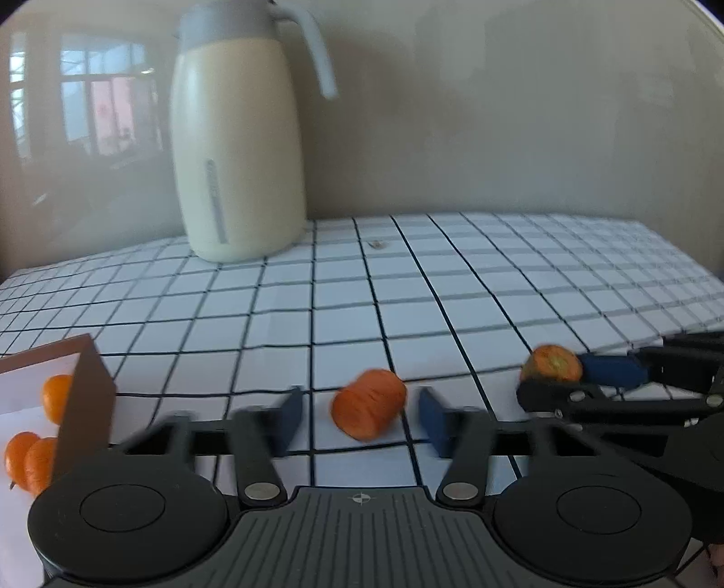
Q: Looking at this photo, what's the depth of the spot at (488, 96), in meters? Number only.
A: 0.342
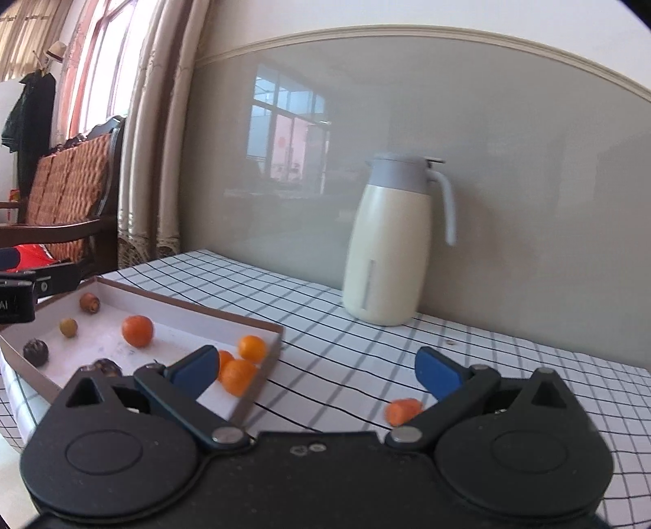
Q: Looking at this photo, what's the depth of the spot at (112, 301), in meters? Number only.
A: 0.392
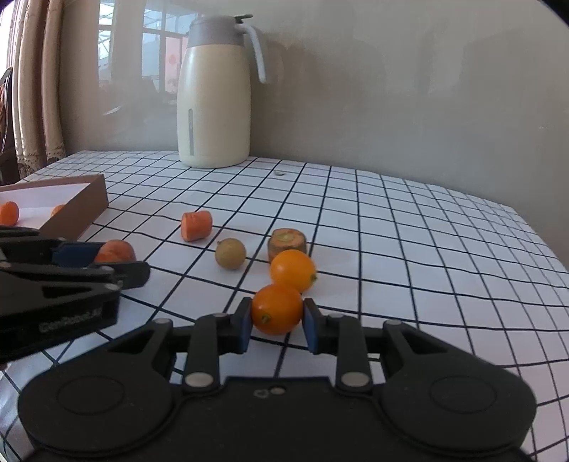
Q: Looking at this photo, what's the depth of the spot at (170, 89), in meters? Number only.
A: 0.475
